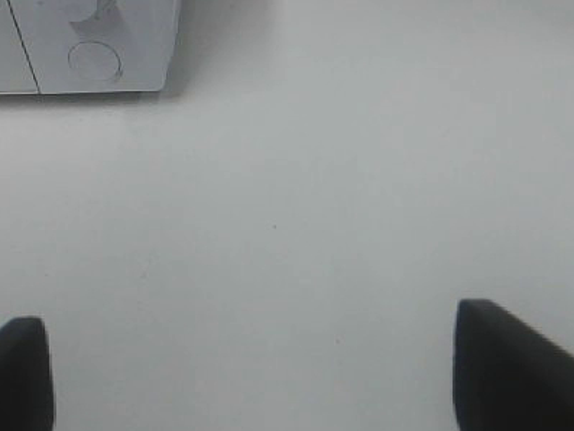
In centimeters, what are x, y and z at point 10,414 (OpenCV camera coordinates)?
(-3.8, 2.7, 9.9)

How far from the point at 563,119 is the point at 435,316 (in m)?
0.192

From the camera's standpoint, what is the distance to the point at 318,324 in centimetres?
41.1

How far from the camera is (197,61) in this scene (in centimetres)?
55.9

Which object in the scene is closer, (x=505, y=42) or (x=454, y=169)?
(x=454, y=169)

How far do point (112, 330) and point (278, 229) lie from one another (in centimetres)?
11.8

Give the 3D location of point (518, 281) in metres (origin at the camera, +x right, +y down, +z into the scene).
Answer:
(0.132, 0.037, 0.431)

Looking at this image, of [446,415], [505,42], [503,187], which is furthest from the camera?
[505,42]

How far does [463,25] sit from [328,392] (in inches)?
13.30

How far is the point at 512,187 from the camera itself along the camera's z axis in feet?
1.563

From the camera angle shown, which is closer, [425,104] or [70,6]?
[70,6]

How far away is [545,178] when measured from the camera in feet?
1.578

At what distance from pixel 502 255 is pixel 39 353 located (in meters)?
0.369

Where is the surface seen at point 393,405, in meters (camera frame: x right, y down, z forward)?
(0.054, 0.096, 0.382)

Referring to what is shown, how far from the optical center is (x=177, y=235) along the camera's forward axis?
45.1cm

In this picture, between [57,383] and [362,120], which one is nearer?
[57,383]

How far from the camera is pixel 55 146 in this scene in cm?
50.2

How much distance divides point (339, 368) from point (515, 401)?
298 mm

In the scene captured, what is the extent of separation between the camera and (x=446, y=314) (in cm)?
41.7

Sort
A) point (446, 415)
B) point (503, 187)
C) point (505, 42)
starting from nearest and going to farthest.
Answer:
1. point (446, 415)
2. point (503, 187)
3. point (505, 42)

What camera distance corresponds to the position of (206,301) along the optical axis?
0.420 meters

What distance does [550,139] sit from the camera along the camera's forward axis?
1.653 ft

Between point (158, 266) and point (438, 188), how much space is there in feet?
0.611
